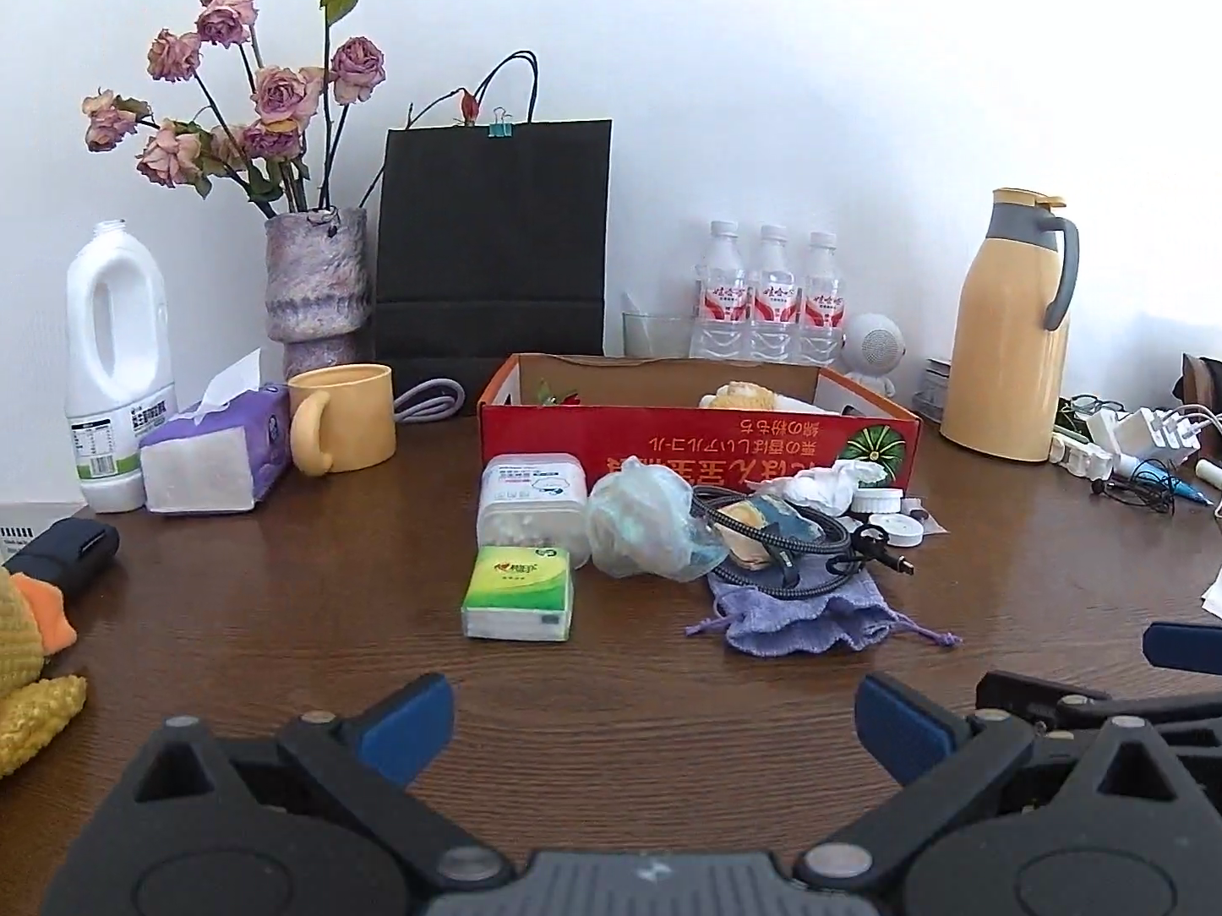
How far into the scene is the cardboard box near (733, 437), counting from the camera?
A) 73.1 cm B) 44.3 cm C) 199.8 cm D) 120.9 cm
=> B) 44.3 cm
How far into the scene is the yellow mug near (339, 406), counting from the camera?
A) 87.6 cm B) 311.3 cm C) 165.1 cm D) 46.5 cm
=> D) 46.5 cm
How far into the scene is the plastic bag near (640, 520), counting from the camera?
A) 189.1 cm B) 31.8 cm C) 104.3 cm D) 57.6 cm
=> B) 31.8 cm
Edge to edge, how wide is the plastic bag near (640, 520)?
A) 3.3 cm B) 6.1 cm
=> B) 6.1 cm
